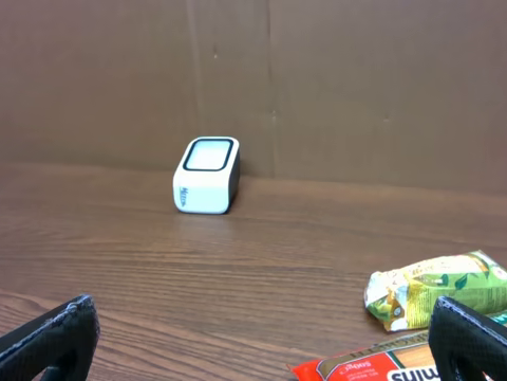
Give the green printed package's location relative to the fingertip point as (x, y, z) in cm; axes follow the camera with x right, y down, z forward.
(18.7, 4.5, 21.6)
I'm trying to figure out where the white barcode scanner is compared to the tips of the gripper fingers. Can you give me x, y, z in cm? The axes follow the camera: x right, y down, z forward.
(-8.4, -6.3, 43.6)
